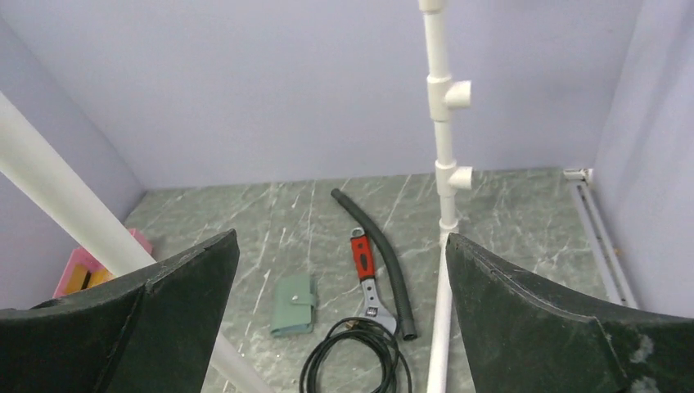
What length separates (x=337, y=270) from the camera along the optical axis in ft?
2.271

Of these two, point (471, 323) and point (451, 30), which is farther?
point (451, 30)

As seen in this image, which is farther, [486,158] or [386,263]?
[486,158]

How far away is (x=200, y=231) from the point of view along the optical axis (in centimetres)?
88.2

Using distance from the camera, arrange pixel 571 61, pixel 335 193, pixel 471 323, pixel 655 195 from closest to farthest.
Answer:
1. pixel 471 323
2. pixel 655 195
3. pixel 571 61
4. pixel 335 193

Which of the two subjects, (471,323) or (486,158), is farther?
(486,158)

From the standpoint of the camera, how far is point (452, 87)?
1.562ft

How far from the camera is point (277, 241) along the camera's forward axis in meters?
0.787

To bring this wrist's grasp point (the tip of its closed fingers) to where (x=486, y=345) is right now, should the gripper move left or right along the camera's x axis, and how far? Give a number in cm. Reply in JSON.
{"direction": "right", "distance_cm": 4.4}

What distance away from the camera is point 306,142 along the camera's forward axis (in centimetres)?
84.4

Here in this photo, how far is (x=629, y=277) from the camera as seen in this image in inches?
23.36

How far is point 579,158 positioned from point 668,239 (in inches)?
11.60

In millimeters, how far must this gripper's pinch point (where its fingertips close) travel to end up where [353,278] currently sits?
540

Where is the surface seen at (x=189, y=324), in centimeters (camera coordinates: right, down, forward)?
(-4.9, 3.9, 10.6)

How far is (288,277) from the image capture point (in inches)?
27.31

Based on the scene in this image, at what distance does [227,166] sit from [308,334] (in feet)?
1.727

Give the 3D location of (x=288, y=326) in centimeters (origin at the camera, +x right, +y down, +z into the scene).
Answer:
(-11.2, 22.7, 61.3)

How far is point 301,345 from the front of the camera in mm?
599

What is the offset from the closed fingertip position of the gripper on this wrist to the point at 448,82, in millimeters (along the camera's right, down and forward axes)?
(133, -169, 325)

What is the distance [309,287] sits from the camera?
0.666 meters

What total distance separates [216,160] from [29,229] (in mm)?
423

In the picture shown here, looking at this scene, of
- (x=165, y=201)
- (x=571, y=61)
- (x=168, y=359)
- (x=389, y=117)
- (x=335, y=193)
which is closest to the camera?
(x=168, y=359)

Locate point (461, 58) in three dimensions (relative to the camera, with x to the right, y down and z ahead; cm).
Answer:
(19.8, -24.8, 64.5)

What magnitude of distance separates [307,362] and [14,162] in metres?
0.492

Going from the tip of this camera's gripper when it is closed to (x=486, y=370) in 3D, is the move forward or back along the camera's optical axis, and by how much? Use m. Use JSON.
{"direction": "back", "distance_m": 0.046}

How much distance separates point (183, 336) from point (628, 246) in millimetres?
717

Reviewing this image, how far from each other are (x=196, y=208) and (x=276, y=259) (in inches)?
13.32
